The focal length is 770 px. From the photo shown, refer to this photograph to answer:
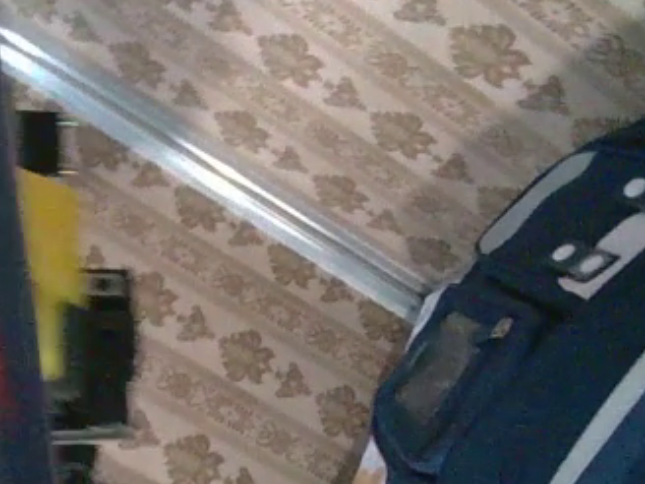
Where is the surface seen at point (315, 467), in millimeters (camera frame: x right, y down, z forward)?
(-8, 266, 887)

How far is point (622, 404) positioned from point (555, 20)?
39.4 centimetres

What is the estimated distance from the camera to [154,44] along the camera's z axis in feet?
2.738

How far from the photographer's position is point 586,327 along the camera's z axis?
406 mm

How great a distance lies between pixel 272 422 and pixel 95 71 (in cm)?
45.8

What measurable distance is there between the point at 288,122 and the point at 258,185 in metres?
0.121

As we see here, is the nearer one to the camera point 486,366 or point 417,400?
point 486,366

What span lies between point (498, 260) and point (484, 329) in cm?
6.6

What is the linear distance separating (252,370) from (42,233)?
0.729 m

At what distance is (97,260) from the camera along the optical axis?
86.4cm

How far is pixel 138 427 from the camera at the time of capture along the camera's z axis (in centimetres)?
81.5

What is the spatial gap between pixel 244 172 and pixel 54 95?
242 mm

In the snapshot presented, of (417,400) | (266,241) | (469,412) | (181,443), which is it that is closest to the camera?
(469,412)

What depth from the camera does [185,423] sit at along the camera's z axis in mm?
838

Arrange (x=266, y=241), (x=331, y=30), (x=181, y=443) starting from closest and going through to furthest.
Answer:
(x=331, y=30), (x=181, y=443), (x=266, y=241)

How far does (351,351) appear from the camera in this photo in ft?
3.153

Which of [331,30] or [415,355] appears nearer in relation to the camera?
[415,355]

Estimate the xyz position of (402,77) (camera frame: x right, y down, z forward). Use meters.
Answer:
(0.072, -0.150, 0.744)

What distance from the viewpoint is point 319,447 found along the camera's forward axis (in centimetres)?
89.7

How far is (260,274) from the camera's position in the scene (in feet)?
3.103

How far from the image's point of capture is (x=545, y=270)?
50.2 centimetres

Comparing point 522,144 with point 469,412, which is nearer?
point 469,412

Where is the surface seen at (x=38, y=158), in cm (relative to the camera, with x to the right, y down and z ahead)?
(-9.8, -2.9, 26.1)
